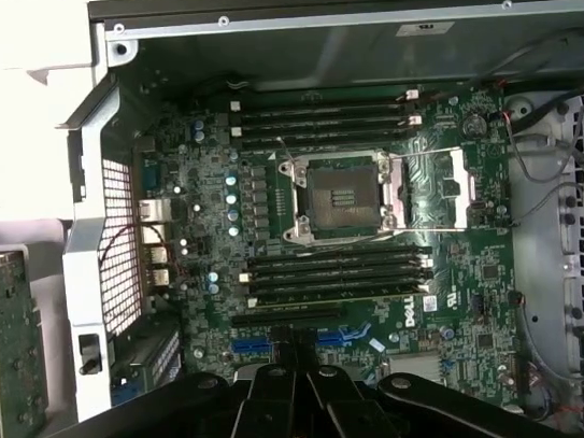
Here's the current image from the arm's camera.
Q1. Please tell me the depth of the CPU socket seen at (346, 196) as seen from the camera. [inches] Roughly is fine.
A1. It's 14 inches away.

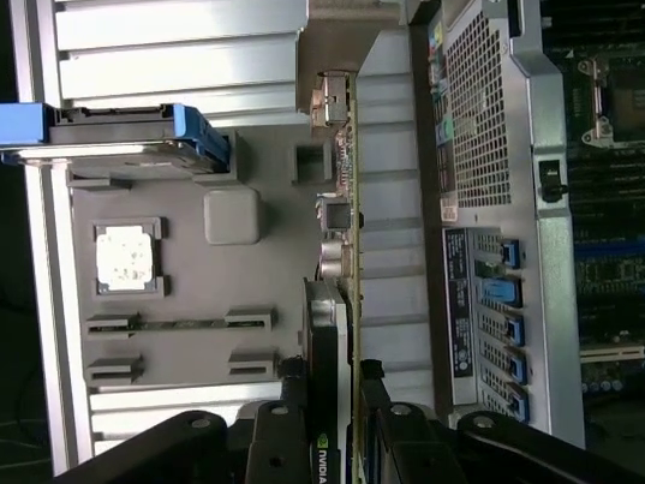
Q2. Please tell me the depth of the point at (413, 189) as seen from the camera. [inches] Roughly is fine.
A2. It's 15 inches away.

